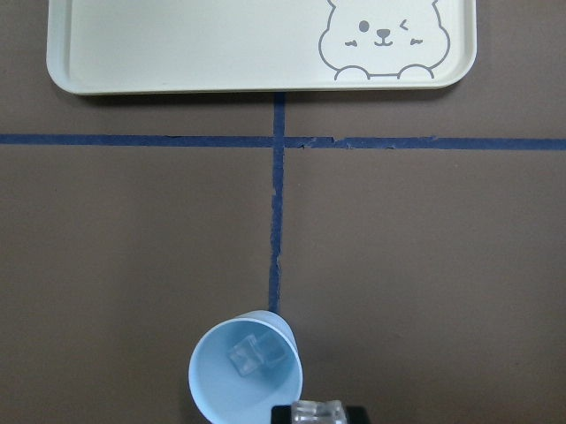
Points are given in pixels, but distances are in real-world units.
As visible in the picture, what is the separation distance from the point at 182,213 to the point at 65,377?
0.598 ft

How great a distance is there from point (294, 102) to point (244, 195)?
9.4 centimetres

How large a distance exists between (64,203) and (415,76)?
0.334 meters

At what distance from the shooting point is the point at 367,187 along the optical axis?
1.160 feet

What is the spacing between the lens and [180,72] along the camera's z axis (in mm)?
371

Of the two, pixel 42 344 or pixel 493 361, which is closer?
pixel 493 361

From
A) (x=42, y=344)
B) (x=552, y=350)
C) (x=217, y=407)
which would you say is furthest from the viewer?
(x=42, y=344)

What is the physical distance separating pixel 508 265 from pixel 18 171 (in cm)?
44.4

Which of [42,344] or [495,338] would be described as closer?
[495,338]

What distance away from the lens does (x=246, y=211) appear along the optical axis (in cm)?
36.1

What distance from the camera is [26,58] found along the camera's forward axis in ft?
1.263

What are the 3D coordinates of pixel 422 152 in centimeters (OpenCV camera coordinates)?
(11.9, -5.0, 35.1)

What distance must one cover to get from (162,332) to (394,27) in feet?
1.107

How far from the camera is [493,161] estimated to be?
13.65 inches

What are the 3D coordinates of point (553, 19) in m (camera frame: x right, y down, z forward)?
(0.231, -0.164, 0.348)

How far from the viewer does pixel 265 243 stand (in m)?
0.359

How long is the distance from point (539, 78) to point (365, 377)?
29.4 cm

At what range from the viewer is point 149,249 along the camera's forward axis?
0.367m

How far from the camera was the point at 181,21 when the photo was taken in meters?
0.374

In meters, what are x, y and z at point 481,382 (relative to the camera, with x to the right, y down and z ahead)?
(0.164, 0.143, 0.339)

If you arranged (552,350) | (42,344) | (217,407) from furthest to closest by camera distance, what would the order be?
(42,344) → (552,350) → (217,407)

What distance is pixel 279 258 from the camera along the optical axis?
1.171 ft
